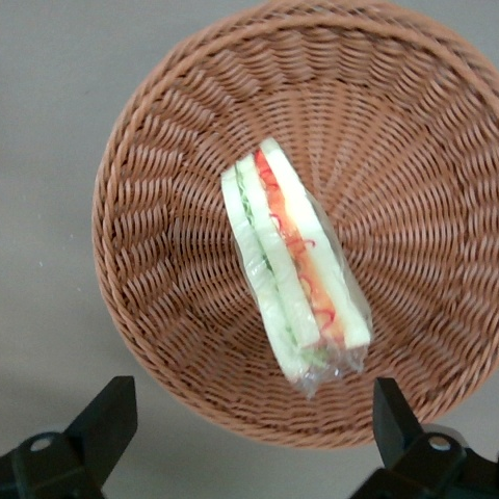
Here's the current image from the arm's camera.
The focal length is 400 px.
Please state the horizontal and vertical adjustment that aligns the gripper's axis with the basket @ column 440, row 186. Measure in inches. right 4.8; up 3.1
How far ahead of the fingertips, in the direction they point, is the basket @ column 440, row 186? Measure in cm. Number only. 13.7
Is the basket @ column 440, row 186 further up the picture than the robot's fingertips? yes
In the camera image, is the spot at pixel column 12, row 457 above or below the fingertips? below
